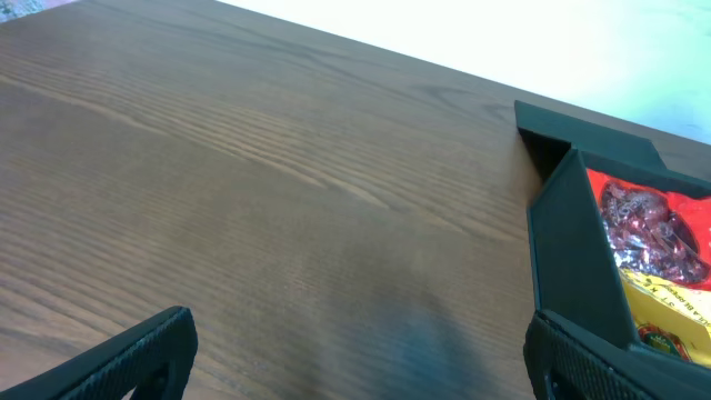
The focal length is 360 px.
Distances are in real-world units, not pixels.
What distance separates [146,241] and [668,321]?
0.345 meters

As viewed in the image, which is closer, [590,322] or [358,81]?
[590,322]

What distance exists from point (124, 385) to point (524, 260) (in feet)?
1.004

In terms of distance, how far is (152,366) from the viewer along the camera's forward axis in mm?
78

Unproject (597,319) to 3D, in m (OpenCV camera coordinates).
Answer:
(0.135, 0.067, 0.202)

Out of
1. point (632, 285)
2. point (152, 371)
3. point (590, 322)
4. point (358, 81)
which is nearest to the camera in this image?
point (152, 371)

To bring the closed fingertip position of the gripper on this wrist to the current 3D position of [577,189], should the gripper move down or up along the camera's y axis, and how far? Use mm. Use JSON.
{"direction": "up", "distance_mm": 42}

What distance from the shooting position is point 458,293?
273mm

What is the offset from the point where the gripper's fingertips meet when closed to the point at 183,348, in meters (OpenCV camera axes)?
(-0.043, 0.004, -0.005)

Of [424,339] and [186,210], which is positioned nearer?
[424,339]

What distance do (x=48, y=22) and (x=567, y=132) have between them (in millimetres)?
687

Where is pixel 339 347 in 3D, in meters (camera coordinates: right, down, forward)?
(-0.012, 0.093, 0.230)

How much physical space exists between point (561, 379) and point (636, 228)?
0.818 feet

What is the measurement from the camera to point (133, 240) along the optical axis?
0.257 meters

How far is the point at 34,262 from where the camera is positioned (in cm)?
23.4

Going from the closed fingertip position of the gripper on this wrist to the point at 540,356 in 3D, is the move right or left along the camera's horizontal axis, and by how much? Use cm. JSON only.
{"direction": "right", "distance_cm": 4.6}

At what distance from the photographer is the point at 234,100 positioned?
40.3 centimetres

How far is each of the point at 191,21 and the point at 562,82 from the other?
1.858 ft

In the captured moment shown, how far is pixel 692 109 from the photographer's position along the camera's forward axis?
52.9 cm

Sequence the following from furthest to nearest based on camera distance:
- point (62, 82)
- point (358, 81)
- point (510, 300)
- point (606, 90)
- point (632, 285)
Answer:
point (606, 90), point (358, 81), point (62, 82), point (510, 300), point (632, 285)

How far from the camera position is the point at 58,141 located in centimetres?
31.2

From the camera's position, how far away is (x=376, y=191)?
0.338m

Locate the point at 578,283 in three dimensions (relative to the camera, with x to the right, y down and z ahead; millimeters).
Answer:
(142, 54, 231)

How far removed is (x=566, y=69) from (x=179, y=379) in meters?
0.623

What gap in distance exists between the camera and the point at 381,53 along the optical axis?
56.1 centimetres

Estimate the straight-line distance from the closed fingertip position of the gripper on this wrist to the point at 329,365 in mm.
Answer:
144

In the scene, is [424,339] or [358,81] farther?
[358,81]
